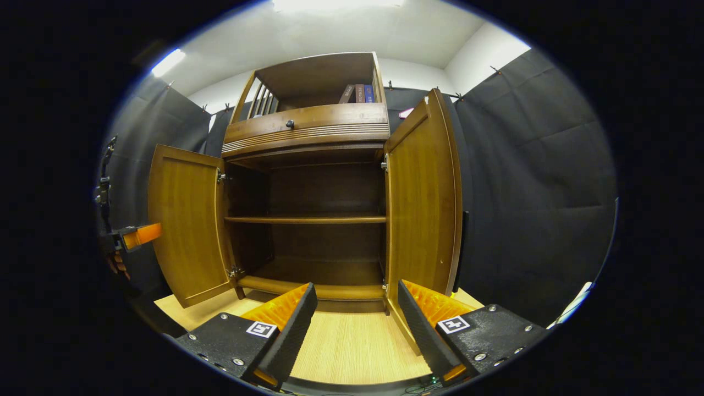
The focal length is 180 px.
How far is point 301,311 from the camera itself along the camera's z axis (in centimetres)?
10.0

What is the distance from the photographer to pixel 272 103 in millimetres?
863

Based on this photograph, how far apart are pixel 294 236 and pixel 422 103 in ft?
2.731

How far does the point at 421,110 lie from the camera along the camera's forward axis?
231mm

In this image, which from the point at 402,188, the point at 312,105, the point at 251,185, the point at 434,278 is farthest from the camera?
the point at 312,105

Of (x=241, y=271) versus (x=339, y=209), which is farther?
(x=339, y=209)

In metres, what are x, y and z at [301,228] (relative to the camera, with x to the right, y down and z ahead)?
(-0.261, 0.149, 0.842)

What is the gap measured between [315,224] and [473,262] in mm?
1060

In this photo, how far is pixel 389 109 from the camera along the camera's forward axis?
3.391 feet

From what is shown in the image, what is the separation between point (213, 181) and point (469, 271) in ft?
4.944

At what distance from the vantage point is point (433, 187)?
22.9 cm

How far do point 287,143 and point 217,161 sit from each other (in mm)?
277

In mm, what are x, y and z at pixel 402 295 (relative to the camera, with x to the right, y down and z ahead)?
(42, 91, 127)

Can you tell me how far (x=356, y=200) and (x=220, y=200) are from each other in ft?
1.908

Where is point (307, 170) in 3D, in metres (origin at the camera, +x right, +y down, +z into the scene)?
(-0.228, -0.177, 0.834)

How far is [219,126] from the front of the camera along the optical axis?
999 mm

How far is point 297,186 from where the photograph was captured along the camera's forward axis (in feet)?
2.739

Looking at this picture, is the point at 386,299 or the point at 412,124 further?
the point at 386,299

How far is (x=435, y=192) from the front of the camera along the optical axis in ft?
0.725

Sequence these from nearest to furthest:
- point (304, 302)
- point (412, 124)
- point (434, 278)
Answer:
point (304, 302), point (434, 278), point (412, 124)

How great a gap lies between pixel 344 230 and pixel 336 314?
445 mm

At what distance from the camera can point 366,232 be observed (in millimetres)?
828

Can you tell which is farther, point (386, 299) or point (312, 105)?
point (312, 105)
